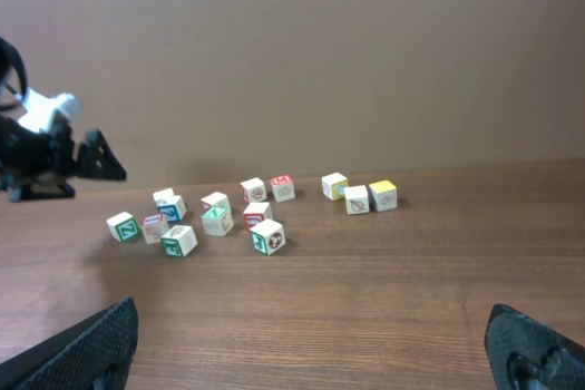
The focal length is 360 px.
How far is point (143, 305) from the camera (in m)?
0.391
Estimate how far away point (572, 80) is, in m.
0.528
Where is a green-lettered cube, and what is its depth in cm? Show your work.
Position in the image: (179, 237)
Opposite edges: (162, 241), (196, 241)
Apparent size = 196 - 162 = 34 px
Physical size ~ 4.3 cm
Distance = focal length * physical size / apparent size = 360 * 4.3 / 34 = 45.5 cm
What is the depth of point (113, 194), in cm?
70.2
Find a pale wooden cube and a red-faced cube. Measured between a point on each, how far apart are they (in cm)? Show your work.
Pale wooden cube: at (266, 232), depth ~ 44.2 cm
Red-faced cube: at (256, 212), depth ~ 48.9 cm
Gap in the image plane ~ 2.9 cm
Depth gap = 48.9 - 44.2 = 4.7 cm
Distance = sqrt(gap in the image plane**2 + depth gap**2) = sqrt(2.9**2 + 4.7**2) = 5.5 cm
